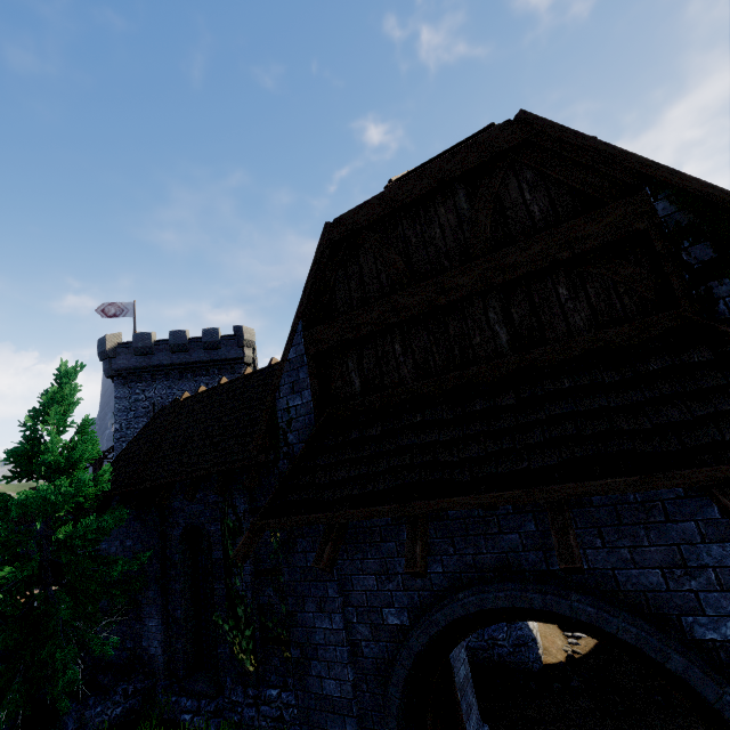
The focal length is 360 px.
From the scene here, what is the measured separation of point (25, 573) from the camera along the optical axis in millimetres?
8930

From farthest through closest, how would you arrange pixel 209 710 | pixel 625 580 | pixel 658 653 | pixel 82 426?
1. pixel 82 426
2. pixel 209 710
3. pixel 625 580
4. pixel 658 653

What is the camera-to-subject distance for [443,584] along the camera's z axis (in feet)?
13.6

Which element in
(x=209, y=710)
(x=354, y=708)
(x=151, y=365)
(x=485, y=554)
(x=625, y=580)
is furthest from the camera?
(x=151, y=365)

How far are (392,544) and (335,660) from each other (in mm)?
1695

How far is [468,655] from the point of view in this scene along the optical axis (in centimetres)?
1104

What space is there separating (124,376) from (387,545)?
1207 inches

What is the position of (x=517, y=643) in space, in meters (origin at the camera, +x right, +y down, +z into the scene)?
(4.39, 8.03, 10.52)

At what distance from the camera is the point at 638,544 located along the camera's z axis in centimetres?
333

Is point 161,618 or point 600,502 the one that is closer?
point 600,502

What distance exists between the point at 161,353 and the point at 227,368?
17.1 ft

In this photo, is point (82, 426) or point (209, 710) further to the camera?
point (82, 426)

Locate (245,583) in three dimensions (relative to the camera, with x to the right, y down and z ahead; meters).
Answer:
(-3.03, 5.54, 9.27)

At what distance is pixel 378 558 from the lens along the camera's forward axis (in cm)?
459

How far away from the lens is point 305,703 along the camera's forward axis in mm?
4766

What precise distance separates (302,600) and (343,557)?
91 cm

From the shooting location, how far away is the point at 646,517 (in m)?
3.33

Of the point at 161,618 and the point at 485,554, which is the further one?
the point at 161,618

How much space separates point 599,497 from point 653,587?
0.81m

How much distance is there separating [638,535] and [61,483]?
11527 mm

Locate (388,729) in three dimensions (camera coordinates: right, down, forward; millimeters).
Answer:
(254, 3963, 3969)

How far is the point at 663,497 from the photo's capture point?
3291mm

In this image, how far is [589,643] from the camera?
11.0m
